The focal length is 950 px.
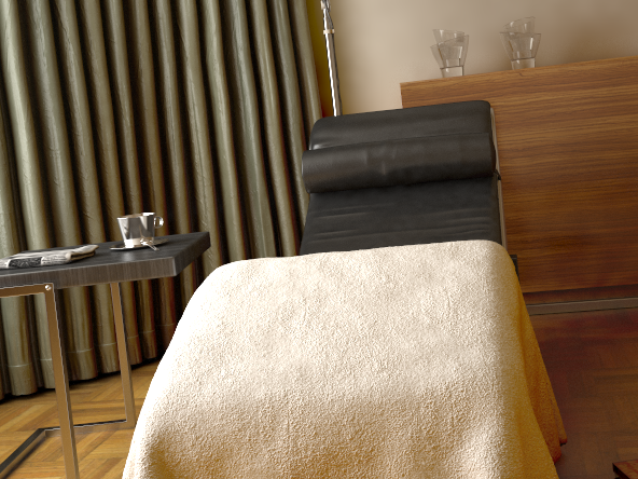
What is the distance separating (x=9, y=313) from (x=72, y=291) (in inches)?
8.3

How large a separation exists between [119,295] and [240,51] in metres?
1.28

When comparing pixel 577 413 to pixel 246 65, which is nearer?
pixel 577 413

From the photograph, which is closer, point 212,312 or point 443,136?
point 212,312

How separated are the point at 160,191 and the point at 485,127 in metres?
1.25

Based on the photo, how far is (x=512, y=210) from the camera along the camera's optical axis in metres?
3.45

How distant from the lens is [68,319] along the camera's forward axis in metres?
3.24

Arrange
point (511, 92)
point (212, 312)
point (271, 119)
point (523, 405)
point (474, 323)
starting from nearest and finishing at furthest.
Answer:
point (523, 405), point (474, 323), point (212, 312), point (511, 92), point (271, 119)

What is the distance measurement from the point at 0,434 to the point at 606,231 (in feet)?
6.90

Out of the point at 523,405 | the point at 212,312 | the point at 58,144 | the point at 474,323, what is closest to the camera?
the point at 523,405

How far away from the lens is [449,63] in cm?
353

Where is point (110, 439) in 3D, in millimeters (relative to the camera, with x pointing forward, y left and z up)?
(2626, 555, -529)

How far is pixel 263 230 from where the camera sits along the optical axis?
12.0 ft

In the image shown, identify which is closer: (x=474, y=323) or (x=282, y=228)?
(x=474, y=323)

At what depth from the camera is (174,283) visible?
3.62 m

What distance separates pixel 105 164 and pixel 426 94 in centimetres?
117

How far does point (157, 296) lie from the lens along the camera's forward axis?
352 centimetres

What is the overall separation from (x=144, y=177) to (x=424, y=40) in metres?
1.28

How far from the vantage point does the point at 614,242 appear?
134 inches

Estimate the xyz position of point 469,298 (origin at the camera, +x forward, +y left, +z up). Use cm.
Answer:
(164, -26, -10)

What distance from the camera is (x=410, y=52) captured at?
3.87 meters

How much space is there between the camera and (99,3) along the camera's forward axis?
3.27 m

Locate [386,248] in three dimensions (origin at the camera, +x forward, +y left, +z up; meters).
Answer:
(1.91, -0.13, -0.02)
